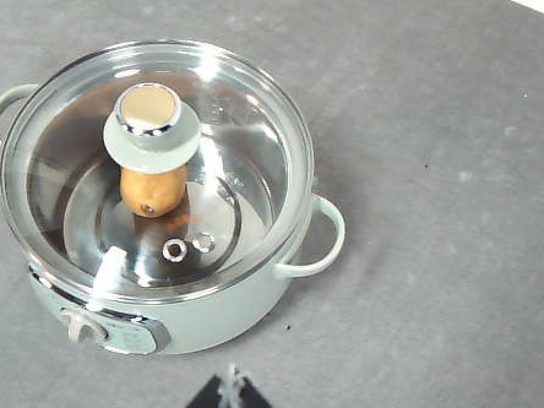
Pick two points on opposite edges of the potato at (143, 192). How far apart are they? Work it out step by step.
Physical size ~ 5.3 cm
Edge pixels: (121, 193), (185, 191)
Size in the image = sqrt((185 - 121)**2 + (193 - 191)**2) = 64 px
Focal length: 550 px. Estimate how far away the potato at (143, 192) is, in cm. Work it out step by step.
Distance from the camera = focal length * physical size / size in the image = 550 * 5.3 / 64 = 45.5 cm
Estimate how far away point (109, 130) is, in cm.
39.3
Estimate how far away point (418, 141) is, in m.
0.603
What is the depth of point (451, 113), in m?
0.620
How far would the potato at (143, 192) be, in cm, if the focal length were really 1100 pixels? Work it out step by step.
Distance from the camera = focal length * physical size / size in the image = 1100 * 5.3 / 64 = 91.1 cm
